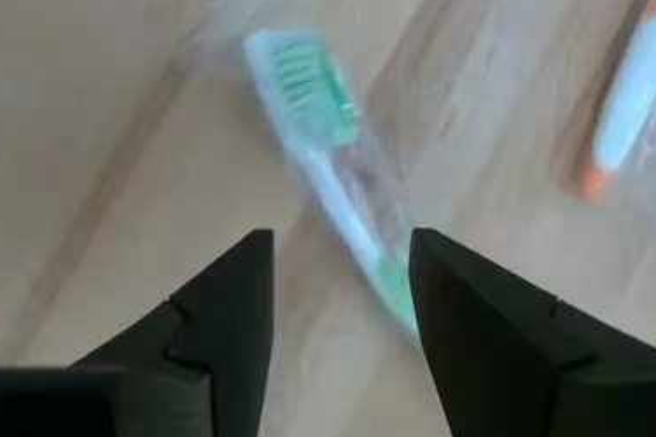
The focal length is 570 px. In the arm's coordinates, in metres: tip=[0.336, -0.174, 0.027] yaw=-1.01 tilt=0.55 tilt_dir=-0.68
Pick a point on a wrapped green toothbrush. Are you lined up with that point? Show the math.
Wrapped green toothbrush: at (319, 144)
Where the gripper would land: (261, 207)
Offset right in the image ≈ 0.015 m
Offset up in the image ≈ 0.015 m
Image right, in the arm's axes = (cos(yaw), sin(yaw)) = (cos(-1.01), sin(-1.01)) = (0.532, -0.847)
Image up, in the arm's axes = (-sin(yaw), cos(yaw)) = (0.847, 0.532)
Move = offset right · image right + offset up · image up = 0.015 · (0.532, -0.847) + 0.015 · (0.847, 0.532) = (0.021, -0.005) m
Target = tip + move = (0.336, -0.174) + (0.021, -0.005) = (0.357, -0.179) m
Distance to move = √(0.021² + (-0.005)²) = 0.022 m
Lined up (within 0.02 m)? 0.022 ≥ 0.02, so no
